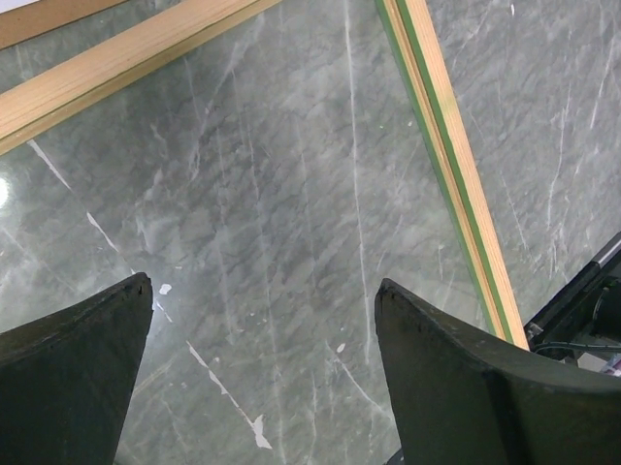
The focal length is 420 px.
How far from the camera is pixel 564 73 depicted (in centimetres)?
38.1

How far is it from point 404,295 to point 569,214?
1.260 feet

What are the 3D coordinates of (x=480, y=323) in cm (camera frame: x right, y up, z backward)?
(15.6, -8.4, -39.6)

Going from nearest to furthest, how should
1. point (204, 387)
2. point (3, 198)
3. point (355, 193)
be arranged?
point (3, 198) < point (204, 387) < point (355, 193)

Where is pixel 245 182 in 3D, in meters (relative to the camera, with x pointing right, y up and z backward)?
(-0.039, 0.030, -0.253)

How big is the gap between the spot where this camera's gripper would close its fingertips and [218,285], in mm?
117

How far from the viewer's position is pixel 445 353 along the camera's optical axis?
0.088 m

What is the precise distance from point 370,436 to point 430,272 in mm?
147

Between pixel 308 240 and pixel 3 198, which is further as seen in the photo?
pixel 308 240

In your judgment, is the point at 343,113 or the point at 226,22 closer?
the point at 226,22

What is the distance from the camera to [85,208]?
210 mm

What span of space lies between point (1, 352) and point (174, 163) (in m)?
0.167

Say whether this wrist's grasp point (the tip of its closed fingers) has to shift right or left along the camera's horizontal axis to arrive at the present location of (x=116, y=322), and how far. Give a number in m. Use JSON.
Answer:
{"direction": "left", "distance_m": 0.037}

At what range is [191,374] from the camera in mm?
260

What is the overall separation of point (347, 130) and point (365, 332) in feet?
0.503

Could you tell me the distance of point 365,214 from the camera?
30.3 cm

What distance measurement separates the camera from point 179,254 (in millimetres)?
241

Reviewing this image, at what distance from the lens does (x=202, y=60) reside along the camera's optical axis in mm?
225

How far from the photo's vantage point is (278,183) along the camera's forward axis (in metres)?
0.264

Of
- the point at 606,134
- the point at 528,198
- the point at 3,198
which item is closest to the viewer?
the point at 3,198

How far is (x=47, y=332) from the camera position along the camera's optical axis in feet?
0.282

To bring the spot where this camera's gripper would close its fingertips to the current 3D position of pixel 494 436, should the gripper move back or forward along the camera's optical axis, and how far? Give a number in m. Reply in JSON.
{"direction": "back", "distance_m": 0.080}

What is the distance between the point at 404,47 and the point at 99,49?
0.189m

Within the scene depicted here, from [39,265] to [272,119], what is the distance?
152 millimetres

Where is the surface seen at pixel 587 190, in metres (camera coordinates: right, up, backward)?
(0.276, 0.042, -0.436)

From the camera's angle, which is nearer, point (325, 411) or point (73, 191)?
point (73, 191)

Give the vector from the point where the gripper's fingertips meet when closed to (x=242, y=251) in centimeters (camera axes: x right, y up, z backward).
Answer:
(-2.6, 0.7, -11.2)
